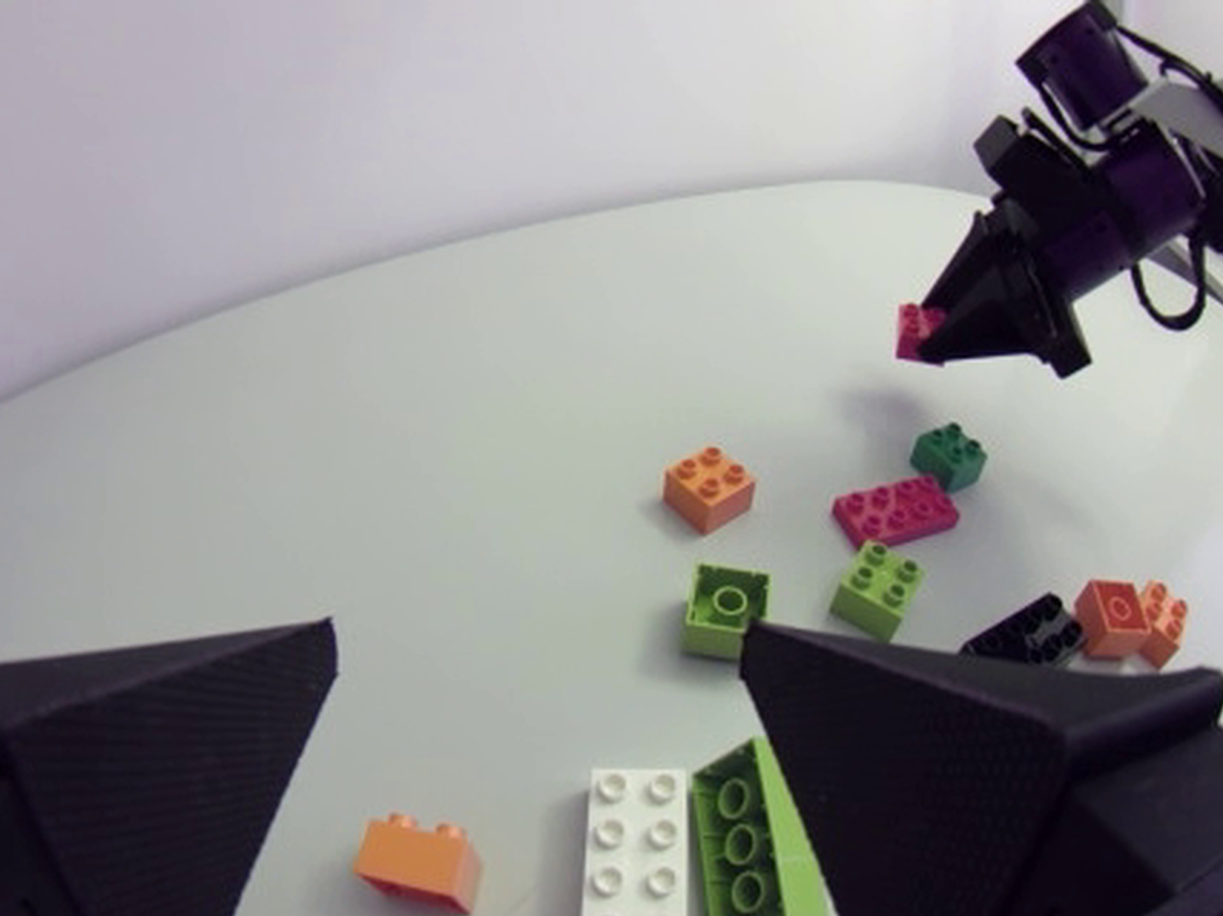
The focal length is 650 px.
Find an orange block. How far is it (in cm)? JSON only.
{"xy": [710, 486], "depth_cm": 29.1}
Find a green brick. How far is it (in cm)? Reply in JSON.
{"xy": [882, 578], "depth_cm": 24.2}
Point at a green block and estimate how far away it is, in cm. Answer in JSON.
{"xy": [727, 601], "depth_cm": 24.6}
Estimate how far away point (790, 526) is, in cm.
29.5
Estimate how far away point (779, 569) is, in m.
0.275
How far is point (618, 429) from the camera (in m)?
0.359
